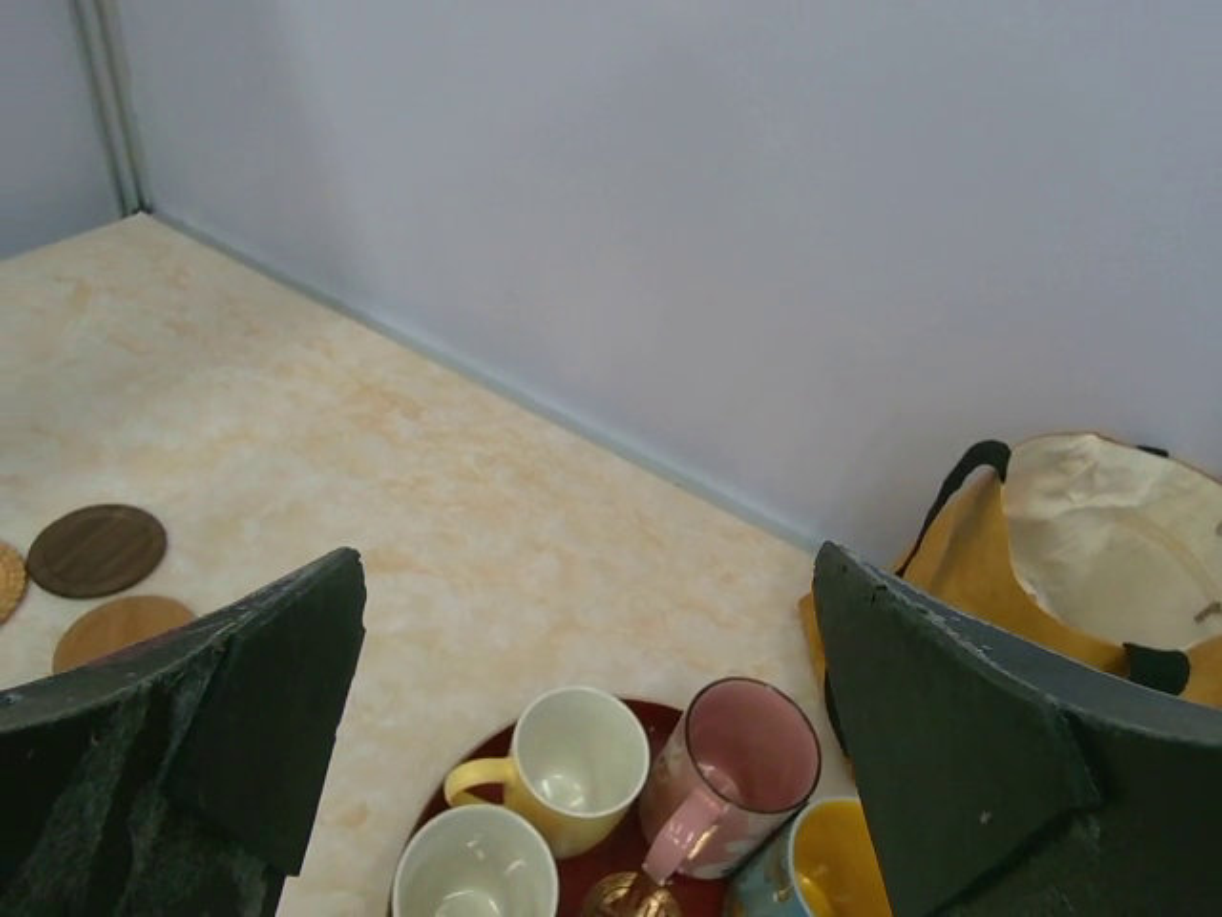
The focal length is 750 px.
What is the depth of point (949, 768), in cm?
9.2
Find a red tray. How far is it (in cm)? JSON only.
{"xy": [621, 854], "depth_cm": 49.7}
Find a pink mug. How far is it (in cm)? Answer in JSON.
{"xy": [739, 763], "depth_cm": 51.2}
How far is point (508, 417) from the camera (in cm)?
78.8
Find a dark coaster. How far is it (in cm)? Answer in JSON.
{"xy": [96, 553], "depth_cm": 56.6}
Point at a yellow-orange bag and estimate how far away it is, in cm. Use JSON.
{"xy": [1083, 545], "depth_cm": 58.8}
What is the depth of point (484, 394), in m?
0.805
